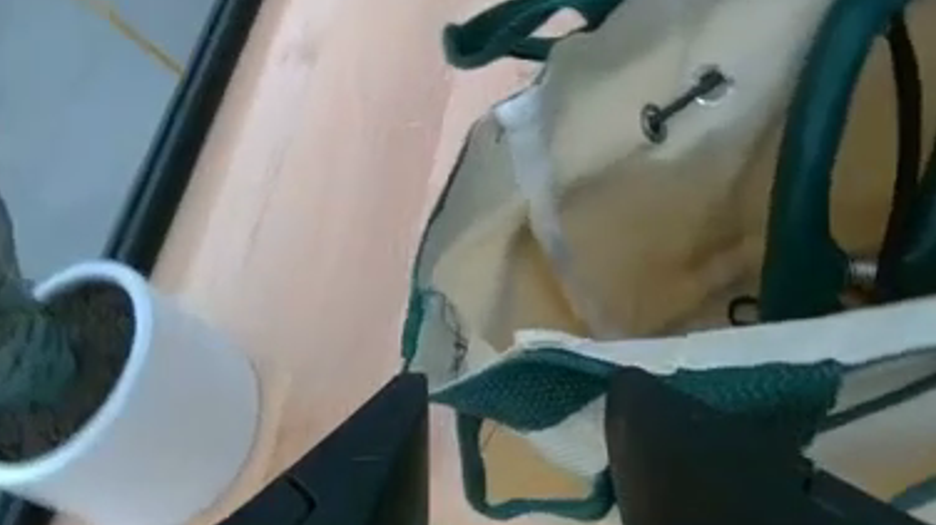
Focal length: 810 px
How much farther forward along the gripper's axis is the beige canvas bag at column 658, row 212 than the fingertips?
Looks like 4.5 inches.

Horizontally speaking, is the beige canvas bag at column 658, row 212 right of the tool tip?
yep

